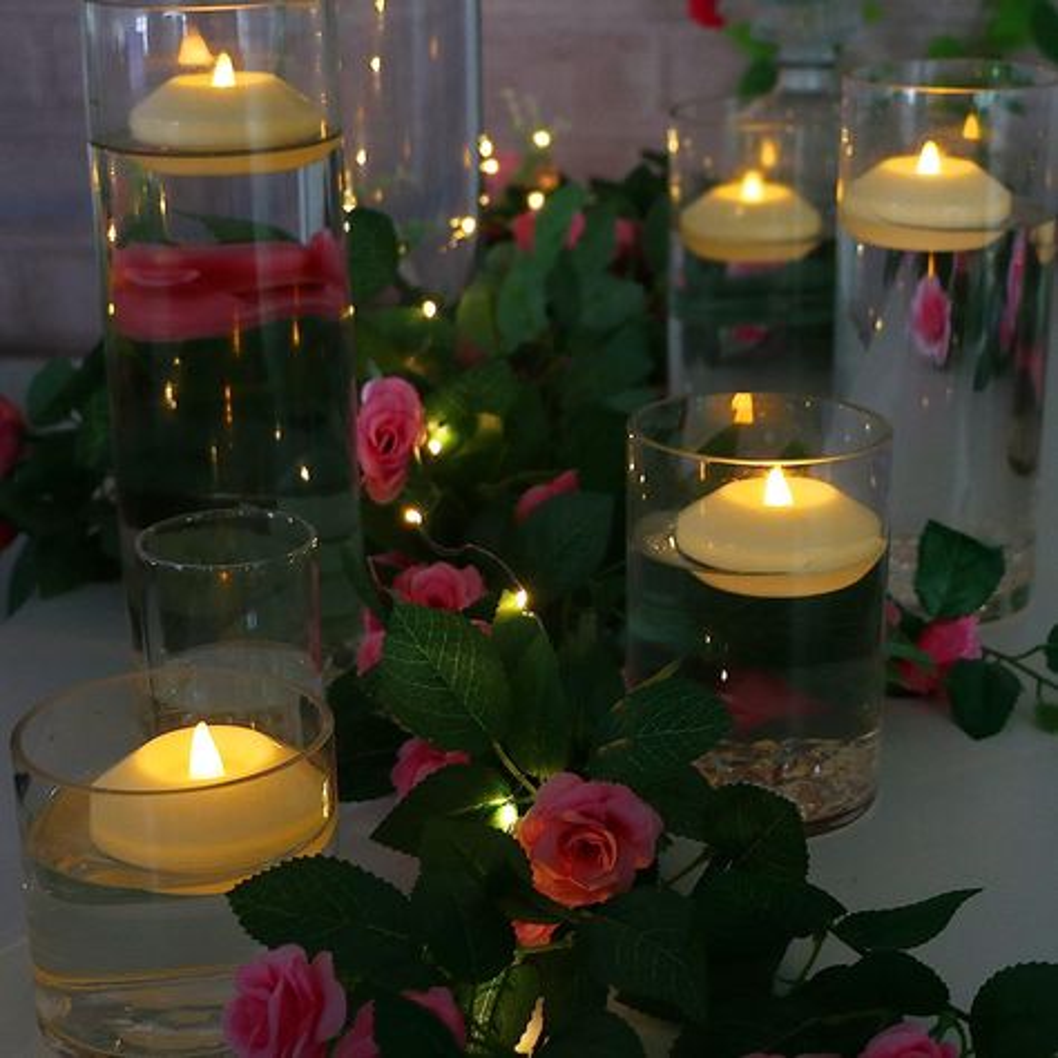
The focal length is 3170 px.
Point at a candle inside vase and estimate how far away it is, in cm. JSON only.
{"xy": [208, 802], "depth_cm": 99.2}
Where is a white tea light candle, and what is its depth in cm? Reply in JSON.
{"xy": [780, 536], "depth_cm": 113.3}
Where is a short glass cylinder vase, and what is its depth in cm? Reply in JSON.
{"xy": [766, 585], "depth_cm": 113.8}
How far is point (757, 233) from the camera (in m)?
1.644
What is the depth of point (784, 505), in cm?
113.7
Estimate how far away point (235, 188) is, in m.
1.235
